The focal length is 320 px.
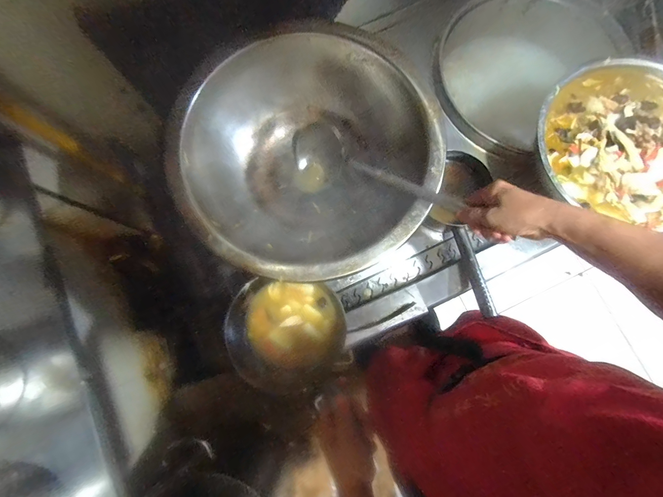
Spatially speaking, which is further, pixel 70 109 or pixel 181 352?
pixel 181 352

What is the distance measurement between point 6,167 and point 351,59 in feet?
2.235

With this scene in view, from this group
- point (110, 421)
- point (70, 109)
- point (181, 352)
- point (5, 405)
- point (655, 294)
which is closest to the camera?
point (655, 294)

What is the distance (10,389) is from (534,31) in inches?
58.25

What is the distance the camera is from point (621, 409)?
0.231m

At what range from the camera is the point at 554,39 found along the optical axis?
36.66 inches

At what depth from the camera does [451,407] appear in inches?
13.18

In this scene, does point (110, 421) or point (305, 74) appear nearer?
point (305, 74)

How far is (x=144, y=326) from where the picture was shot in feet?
3.652

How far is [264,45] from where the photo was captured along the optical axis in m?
0.654

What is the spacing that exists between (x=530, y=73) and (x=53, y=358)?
1.384 meters

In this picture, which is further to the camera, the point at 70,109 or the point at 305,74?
the point at 70,109

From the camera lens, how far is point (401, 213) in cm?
57.9

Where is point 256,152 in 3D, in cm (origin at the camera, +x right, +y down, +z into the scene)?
(-17.7, -22.5, 74.1)

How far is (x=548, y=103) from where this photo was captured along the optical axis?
0.690m

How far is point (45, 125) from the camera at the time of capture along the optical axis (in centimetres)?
85.5

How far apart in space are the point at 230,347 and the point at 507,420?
1.415 feet

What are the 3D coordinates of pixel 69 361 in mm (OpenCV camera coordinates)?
(-439, 189, 529)

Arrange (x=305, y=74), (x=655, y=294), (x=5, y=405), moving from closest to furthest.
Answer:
(x=655, y=294)
(x=5, y=405)
(x=305, y=74)

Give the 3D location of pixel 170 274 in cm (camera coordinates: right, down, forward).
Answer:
(-64.6, 10.4, 126.5)

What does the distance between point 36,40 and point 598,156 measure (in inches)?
53.39

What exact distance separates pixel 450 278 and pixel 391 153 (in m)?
0.316

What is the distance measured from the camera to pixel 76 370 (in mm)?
531
